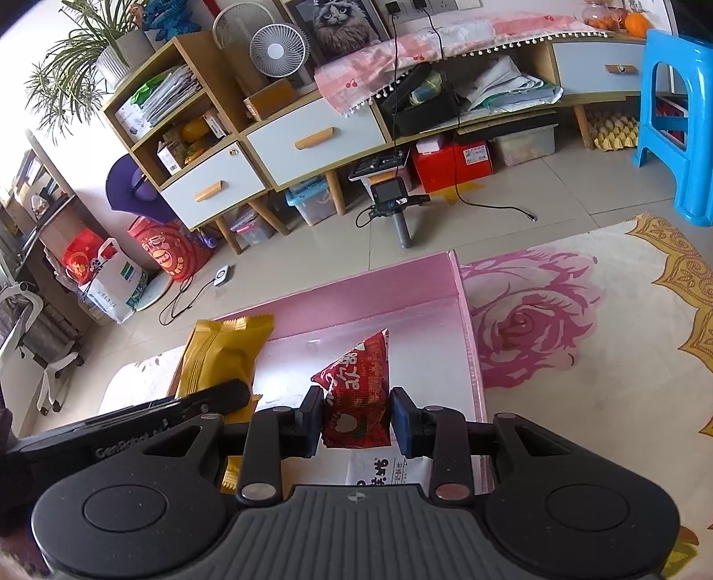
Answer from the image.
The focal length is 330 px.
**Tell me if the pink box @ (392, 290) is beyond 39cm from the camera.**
no

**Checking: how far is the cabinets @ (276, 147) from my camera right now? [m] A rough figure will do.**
0.86m, roughly.

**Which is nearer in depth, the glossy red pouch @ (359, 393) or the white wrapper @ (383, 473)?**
The nearer one is the glossy red pouch.

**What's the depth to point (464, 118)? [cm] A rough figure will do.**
I'd say 76cm.

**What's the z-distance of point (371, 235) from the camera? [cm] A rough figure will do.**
94cm or so.

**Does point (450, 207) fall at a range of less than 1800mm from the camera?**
yes

